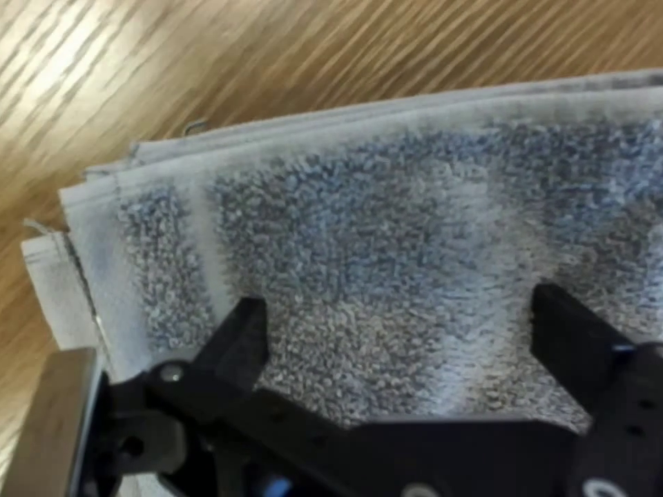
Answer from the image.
### At what distance from the camera does the surface at (638, 370) appear?
The surface at (638, 370) appears at a camera distance of 0.11m.

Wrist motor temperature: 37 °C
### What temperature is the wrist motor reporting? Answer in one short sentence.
The wrist motor is reporting 37 °C.

### What's the camera depth reading for the grey terry towel seen at (362, 234)?
The camera is separated from the grey terry towel seen at (362, 234) by 0.15m.

### Check: the surface at (516, 270) nearer than 0.1m to camera?
no

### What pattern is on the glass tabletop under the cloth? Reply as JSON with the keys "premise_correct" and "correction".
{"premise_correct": false, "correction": "The surface under the cloth is not glass; it has a brown wood grain."}

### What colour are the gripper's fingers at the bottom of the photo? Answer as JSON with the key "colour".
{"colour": "black"}

### Now find how far the surface at (532, 315) is from the grey terry towel seen at (362, 234).
The surface at (532, 315) lies at a distance from the grey terry towel seen at (362, 234) of about 0.06m.

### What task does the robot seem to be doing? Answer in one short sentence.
It seems to be handling or folding a cloth on a table.

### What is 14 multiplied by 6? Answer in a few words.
It is 84.

